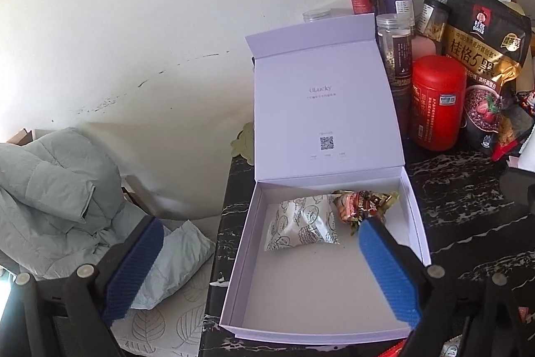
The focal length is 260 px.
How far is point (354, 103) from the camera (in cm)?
36.8
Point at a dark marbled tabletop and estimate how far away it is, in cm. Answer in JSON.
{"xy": [473, 210], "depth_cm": 27.3}
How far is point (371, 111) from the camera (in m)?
0.355
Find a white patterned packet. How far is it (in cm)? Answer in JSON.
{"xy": [303, 222], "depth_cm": 31.4}
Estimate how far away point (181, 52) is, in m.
0.544
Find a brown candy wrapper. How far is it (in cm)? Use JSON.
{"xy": [361, 206], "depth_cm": 29.8}
